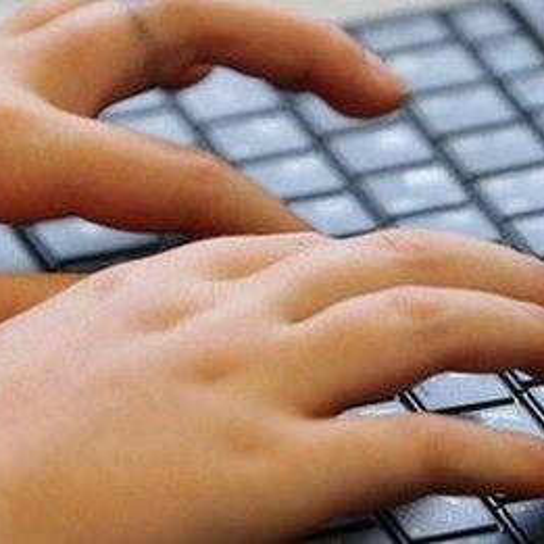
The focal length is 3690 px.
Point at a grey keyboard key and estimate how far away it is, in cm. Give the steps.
Pixel: (86, 240)
Edge pixels: (32, 236), (159, 242)
Apparent span = sqrt((159 - 32)^2 + (242 - 236)^2) = 127 px
Real span ≈ 2.4 cm
Depth = focal length * real span / apparent span = 3690 * 2.4 / 127 = 69.7 cm
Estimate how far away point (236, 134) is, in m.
0.729
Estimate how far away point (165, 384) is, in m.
0.602
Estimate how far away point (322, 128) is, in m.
0.732
